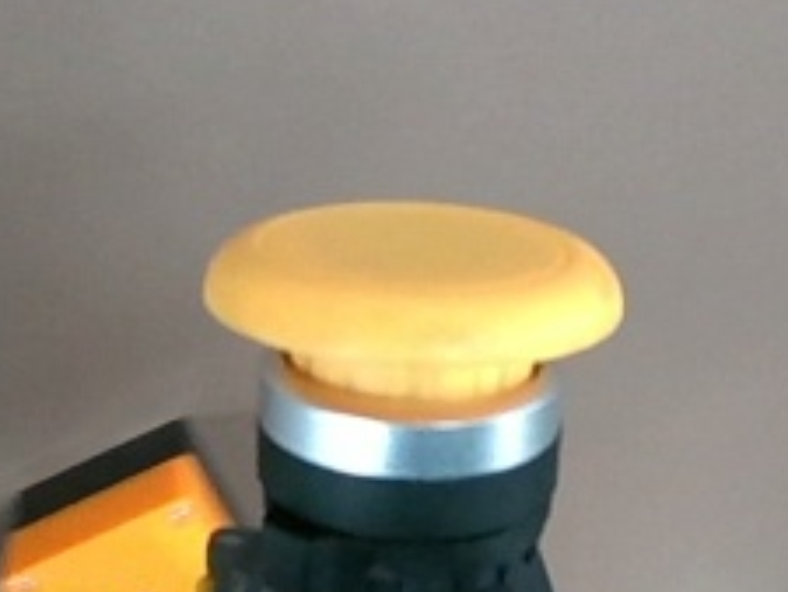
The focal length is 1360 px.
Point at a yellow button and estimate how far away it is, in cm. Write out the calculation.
Pixel: (439, 303)
Edge pixels: (208, 303), (621, 303)
Size in pixels = 621 - 208 = 413 px
True size ≈ 4.2 cm
Distance from the camera = focal length · true size / size in pixels = 1360 · 4.2 / 413 = 13.8 cm
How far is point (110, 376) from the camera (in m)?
0.510
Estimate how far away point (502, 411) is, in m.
0.132
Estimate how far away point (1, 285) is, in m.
0.488
